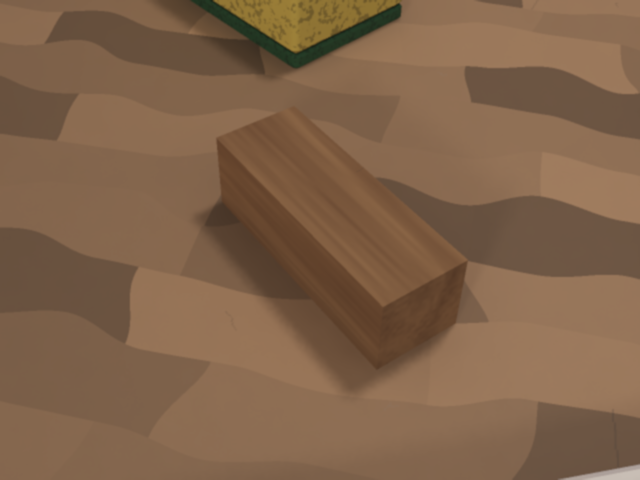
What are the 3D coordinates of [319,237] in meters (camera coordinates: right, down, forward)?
(0.000, -0.001, 0.223)

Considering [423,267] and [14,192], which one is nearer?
[423,267]

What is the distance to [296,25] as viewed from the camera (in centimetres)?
30.5

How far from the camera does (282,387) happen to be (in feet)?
0.721

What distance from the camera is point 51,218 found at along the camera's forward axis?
262mm

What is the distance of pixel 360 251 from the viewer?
0.219 meters

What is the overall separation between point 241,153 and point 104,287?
0.053 meters

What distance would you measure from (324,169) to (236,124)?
0.065 meters

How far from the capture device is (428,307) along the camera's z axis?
0.220m

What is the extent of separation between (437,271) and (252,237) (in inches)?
2.57

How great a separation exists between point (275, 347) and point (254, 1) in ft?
0.474

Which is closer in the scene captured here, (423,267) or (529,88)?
(423,267)

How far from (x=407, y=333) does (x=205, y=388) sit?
0.174 ft

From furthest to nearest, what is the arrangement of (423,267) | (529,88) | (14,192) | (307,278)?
(529,88), (14,192), (307,278), (423,267)

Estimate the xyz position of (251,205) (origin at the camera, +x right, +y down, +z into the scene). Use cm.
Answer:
(-2.0, -1.0, 24.9)

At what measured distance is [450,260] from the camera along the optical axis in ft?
0.714

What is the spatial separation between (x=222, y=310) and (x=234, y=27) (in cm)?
14.0

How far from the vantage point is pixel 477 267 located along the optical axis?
0.250m

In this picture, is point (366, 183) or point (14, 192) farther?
point (14, 192)

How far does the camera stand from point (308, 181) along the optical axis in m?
0.238

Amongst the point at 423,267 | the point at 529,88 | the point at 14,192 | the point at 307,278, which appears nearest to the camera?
the point at 423,267

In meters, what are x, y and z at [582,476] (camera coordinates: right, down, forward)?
(0.057, 0.051, 0.189)

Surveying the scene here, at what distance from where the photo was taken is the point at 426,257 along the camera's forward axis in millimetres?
218
